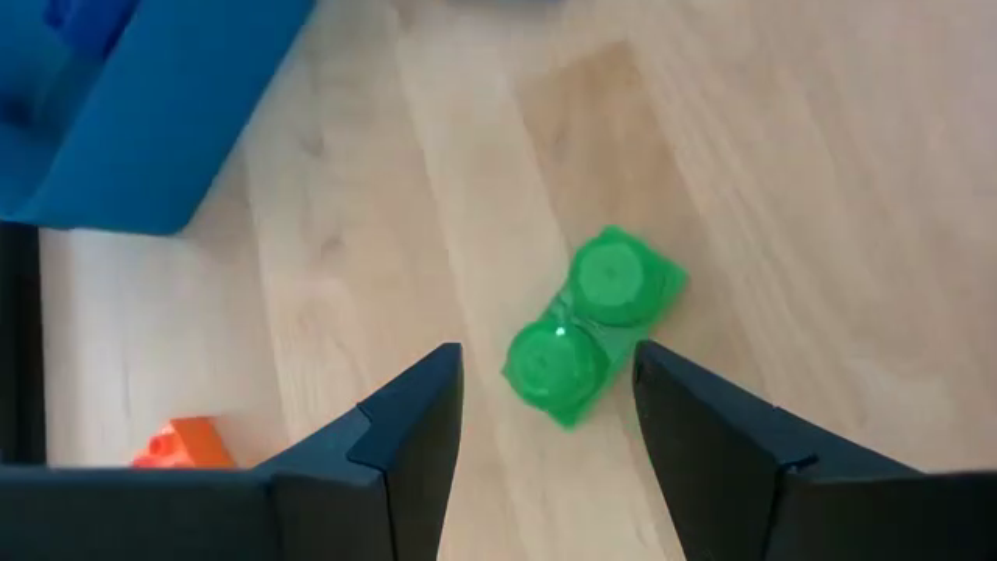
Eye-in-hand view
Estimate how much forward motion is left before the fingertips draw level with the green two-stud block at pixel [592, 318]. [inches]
~2.2 inches
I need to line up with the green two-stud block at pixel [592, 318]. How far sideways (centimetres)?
Right by 1.9 centimetres
